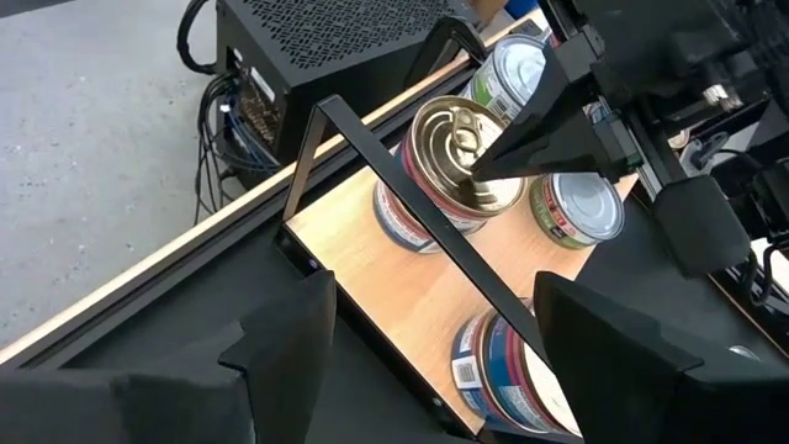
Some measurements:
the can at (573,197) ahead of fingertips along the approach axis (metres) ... 0.251
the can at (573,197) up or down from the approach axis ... down
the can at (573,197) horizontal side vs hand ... right
